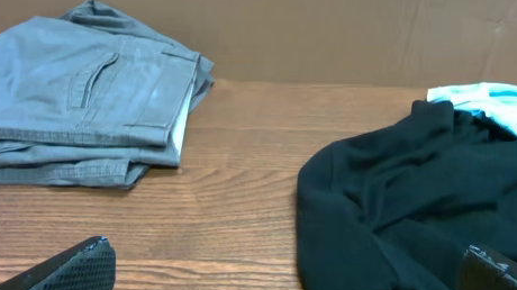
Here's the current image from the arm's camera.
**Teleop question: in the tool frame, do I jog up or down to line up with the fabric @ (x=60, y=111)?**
It's down in the gripper's frame.

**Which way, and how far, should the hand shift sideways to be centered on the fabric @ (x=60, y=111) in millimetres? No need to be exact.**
Roughly 239 millimeters left for the fabric @ (x=60, y=111).

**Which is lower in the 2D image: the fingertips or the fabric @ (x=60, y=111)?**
The fingertips are lower in the 2D image.

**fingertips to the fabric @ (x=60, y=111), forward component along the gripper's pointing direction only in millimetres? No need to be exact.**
274 millimeters or so.

